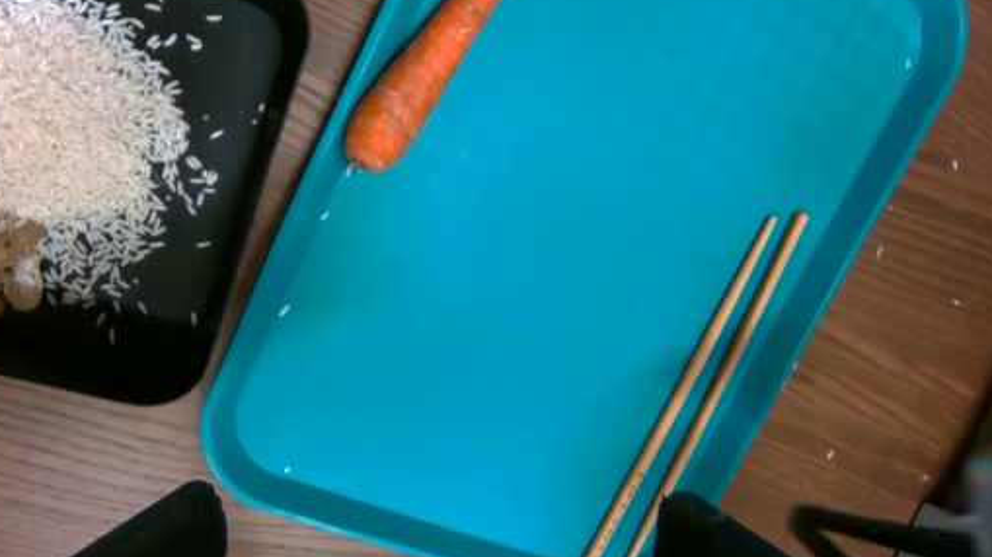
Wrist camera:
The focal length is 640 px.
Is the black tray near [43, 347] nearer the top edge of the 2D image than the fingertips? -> yes
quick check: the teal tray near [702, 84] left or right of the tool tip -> right
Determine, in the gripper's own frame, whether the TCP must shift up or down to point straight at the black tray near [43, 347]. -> down
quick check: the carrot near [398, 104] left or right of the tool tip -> left
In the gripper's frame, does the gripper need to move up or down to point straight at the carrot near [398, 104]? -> up
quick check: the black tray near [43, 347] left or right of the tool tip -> left
